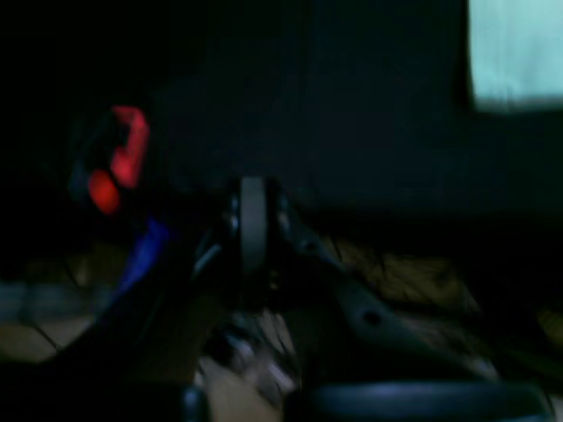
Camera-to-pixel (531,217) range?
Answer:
0.202 meters
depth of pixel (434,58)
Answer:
0.226 meters
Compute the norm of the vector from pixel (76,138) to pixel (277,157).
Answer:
0.196 meters
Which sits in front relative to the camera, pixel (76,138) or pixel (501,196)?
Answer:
pixel (501,196)
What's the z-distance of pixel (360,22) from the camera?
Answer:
0.243 meters
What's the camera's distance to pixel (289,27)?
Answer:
0.255 meters
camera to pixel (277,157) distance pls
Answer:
0.233 meters
